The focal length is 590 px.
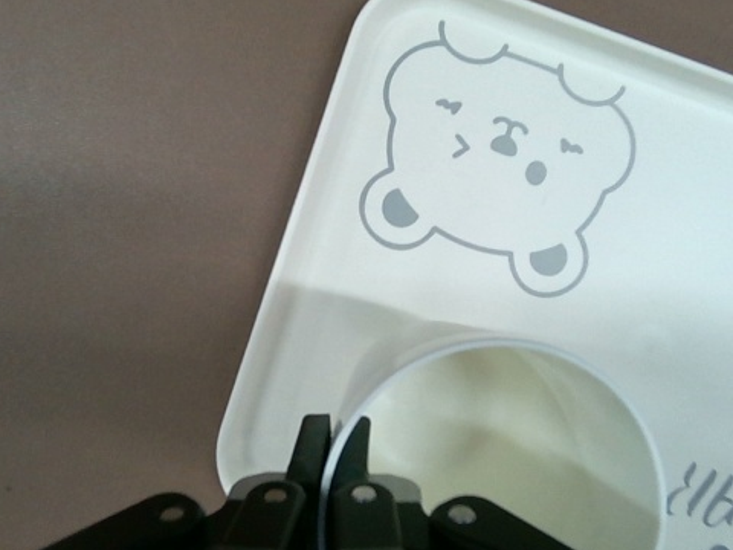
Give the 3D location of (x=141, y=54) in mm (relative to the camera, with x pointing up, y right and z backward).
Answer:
(85, -87, -225)

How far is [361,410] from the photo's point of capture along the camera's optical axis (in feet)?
0.494

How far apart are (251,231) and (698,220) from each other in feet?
0.588

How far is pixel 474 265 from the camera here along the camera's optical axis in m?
0.233

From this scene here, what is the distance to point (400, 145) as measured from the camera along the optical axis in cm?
22.8

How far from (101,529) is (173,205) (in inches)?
5.59

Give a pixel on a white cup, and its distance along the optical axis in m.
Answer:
(510,465), 0.199 m

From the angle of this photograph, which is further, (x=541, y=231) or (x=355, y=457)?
(x=541, y=231)

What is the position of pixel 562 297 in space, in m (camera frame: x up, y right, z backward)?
(-0.009, 0.078, -0.235)

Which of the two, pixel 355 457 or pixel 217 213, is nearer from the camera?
pixel 355 457

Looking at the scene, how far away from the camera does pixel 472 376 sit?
21.1 cm

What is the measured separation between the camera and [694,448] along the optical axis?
0.795ft

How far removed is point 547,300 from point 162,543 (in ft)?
0.561

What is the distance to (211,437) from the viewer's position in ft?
0.774

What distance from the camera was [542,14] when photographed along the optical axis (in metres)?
0.220

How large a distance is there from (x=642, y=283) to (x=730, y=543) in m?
0.115

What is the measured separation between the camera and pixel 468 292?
23.3 centimetres
